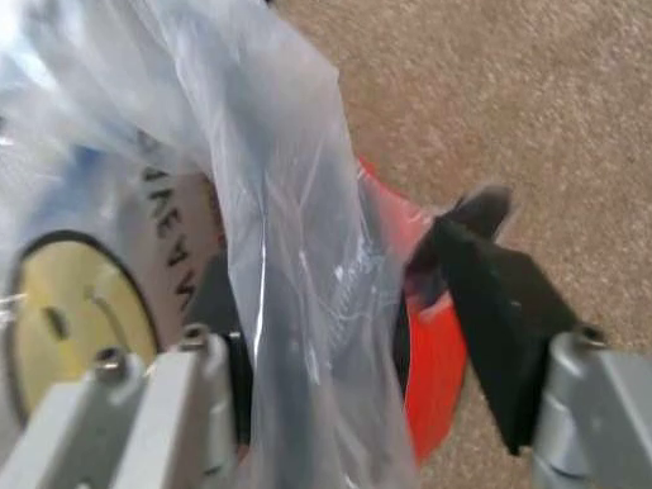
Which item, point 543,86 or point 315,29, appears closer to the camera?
point 543,86

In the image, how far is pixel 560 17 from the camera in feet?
0.970

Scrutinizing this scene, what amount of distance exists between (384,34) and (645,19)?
7.43 inches

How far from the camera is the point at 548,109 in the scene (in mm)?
297

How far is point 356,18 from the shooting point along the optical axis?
38.9 cm

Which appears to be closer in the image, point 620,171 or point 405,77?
point 620,171

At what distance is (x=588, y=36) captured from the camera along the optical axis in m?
0.286

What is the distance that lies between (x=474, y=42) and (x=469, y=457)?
245 millimetres

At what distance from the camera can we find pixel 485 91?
0.322m

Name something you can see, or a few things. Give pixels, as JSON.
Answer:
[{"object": "garbage bag", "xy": [281, 194]}]

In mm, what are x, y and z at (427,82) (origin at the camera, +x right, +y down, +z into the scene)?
(86, -102, 349)

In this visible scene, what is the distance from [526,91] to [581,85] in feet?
0.115

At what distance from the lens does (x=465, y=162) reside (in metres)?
0.329

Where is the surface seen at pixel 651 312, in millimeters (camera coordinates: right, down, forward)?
(204, 32, 260)

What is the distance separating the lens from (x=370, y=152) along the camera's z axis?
37.8cm

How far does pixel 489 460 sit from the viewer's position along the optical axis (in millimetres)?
311

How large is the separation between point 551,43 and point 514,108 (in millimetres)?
40
